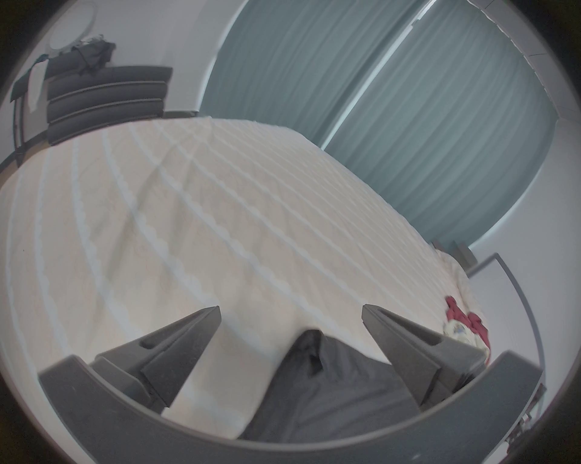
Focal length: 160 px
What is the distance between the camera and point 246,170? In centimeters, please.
roughly 34.2 centimeters
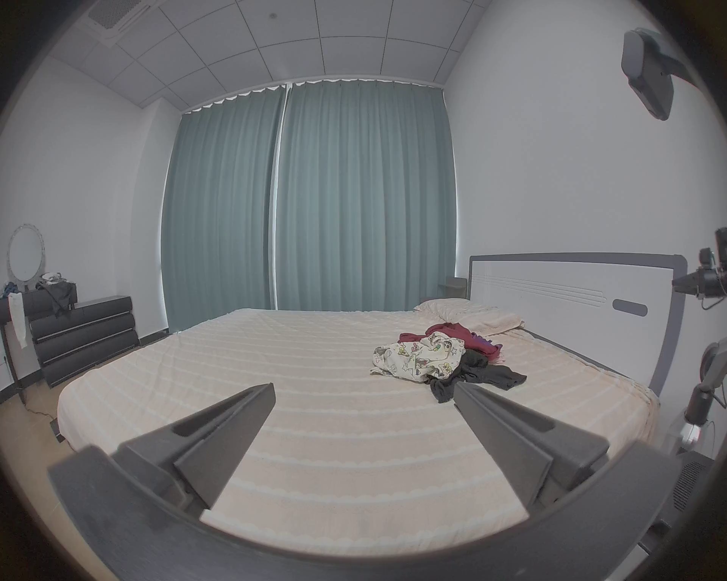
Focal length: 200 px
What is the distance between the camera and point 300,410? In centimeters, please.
roughly 44.8 centimeters
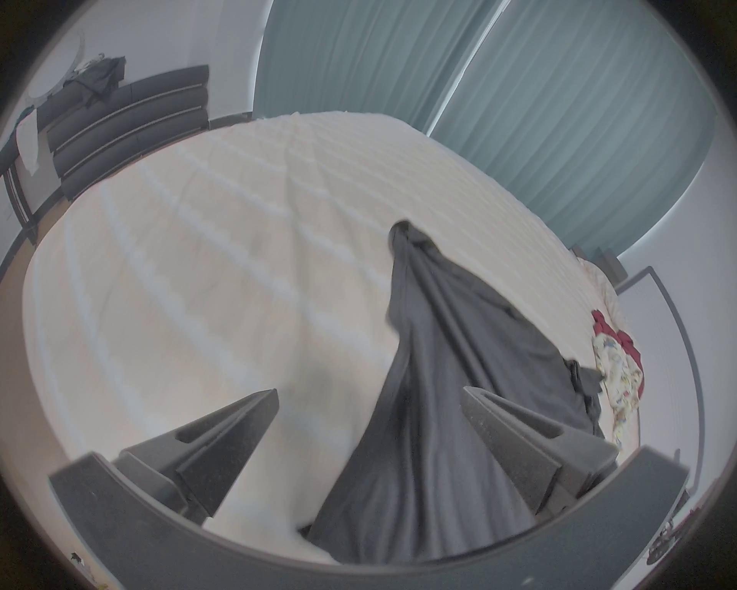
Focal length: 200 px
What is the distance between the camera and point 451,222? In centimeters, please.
roughly 34.8 centimeters
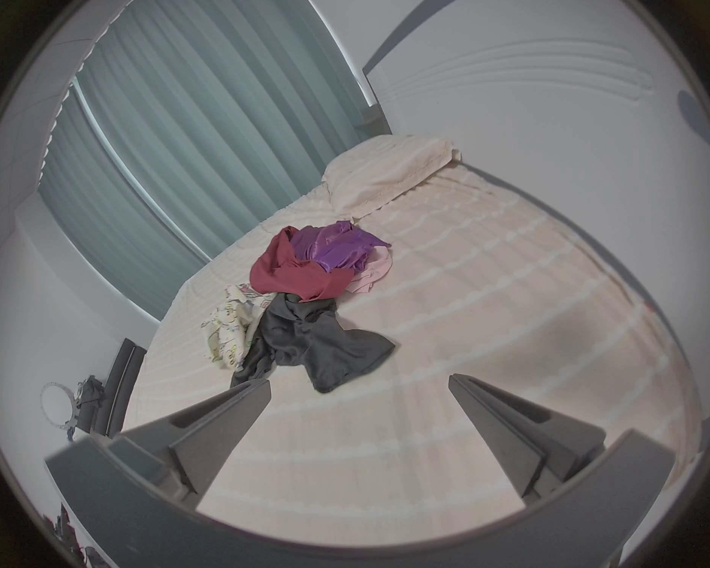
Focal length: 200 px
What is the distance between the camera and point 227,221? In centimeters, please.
roughly 139.0 centimeters
